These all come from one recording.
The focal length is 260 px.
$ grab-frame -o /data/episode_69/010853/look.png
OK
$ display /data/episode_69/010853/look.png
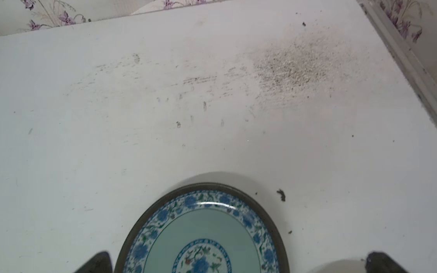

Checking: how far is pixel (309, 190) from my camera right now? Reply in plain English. I'd estimate 26.7 centimetres.
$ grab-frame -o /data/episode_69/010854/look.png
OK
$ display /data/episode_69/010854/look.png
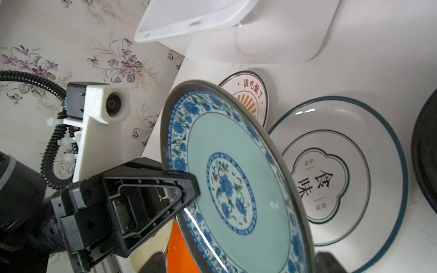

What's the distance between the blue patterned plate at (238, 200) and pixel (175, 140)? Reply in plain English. Around 6.9 centimetres, point to point.
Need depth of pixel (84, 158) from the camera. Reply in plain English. 23.5 centimetres.
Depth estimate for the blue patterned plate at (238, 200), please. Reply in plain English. I'd say 17.2 centimetres.
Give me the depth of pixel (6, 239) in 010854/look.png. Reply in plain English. I'd say 25.8 centimetres.
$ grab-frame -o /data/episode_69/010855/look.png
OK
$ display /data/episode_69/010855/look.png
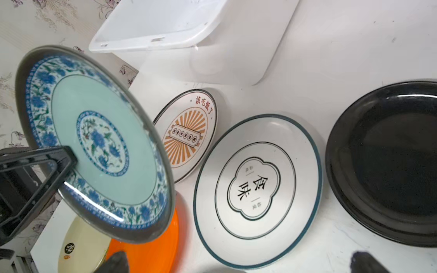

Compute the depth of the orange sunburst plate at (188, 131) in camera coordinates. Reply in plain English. Somewhere near 46.2 centimetres.
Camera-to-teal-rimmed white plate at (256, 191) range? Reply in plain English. Roughly 32.6 centimetres.
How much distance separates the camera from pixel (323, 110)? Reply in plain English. The camera is 32.2 centimetres from pixel (323, 110).
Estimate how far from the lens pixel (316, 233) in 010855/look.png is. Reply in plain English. That's 26.9 centimetres.
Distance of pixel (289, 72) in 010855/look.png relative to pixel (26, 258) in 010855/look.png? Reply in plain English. ~72.0 centimetres
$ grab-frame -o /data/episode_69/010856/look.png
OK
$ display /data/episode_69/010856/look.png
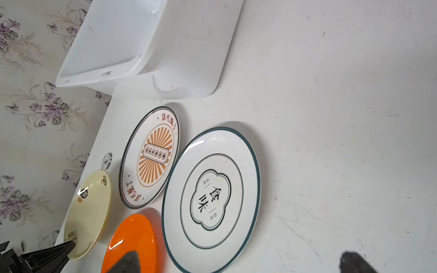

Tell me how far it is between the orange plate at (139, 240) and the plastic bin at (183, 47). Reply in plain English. About 29.7 centimetres.
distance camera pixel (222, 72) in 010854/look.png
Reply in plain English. It's 51.9 centimetres away.
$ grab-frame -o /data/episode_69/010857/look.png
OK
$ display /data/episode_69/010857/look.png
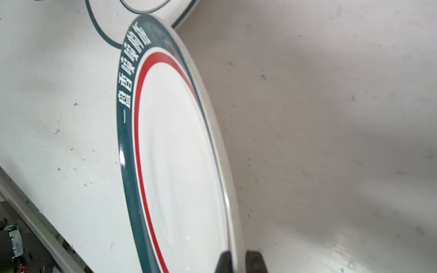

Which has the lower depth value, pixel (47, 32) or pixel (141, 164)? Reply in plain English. It's pixel (141, 164).
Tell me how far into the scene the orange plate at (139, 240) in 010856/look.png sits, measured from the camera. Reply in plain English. Maybe 44.6 centimetres.
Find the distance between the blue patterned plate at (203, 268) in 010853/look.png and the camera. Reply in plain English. About 24.8 centimetres from the camera.
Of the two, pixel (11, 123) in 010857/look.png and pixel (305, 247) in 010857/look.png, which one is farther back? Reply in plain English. Farther: pixel (11, 123) in 010857/look.png
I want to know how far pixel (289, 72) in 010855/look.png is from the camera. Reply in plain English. Approximately 38.6 centimetres.
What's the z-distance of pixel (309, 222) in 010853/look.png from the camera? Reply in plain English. It's 25.4 centimetres away.
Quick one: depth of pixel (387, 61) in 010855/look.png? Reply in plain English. Depth: 29.7 centimetres.
